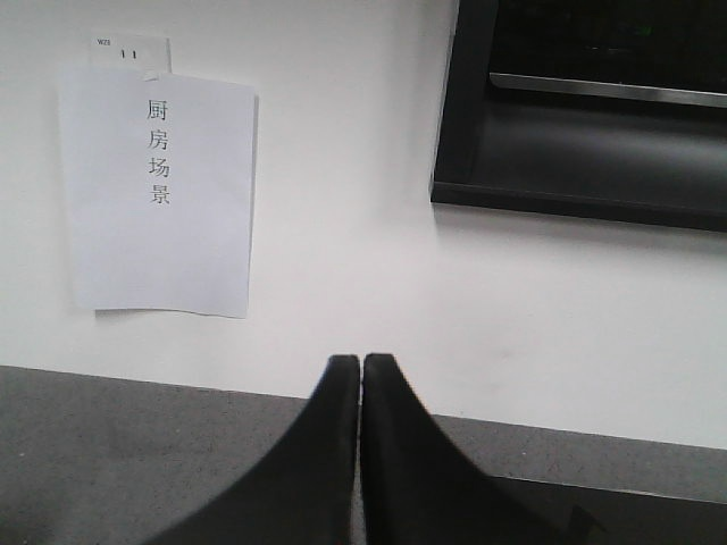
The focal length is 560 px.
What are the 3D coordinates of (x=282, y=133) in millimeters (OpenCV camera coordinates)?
(-102, -146, 643)

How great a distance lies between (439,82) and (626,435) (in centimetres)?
50.1

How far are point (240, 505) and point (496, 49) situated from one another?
0.555 m

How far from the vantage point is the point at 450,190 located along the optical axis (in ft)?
1.908

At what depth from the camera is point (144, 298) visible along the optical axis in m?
0.717

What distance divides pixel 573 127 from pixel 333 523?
0.586 meters

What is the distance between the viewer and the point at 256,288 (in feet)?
2.347

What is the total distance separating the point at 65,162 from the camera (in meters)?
0.647

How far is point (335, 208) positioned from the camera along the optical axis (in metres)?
0.671

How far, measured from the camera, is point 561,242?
663 mm

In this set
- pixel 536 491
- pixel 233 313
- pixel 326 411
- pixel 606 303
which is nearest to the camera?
pixel 326 411

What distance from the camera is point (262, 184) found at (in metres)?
0.666

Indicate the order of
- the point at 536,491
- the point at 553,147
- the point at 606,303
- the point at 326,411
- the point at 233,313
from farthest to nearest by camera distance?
1. the point at 233,313
2. the point at 606,303
3. the point at 536,491
4. the point at 553,147
5. the point at 326,411

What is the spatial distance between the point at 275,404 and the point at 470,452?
0.832ft

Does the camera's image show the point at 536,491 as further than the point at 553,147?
Yes

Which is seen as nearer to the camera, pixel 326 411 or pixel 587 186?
pixel 326 411

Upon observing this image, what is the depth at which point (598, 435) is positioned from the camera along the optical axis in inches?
29.10

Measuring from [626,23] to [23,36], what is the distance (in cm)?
62.4

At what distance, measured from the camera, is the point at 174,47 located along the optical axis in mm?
612

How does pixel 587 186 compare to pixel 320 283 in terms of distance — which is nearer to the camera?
pixel 587 186

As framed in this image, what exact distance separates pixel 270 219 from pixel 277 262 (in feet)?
0.184

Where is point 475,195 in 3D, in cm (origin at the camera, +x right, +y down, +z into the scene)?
(10.6, -6.7, 58.3)

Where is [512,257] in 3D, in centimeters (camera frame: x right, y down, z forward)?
(16.6, -0.5, 67.4)
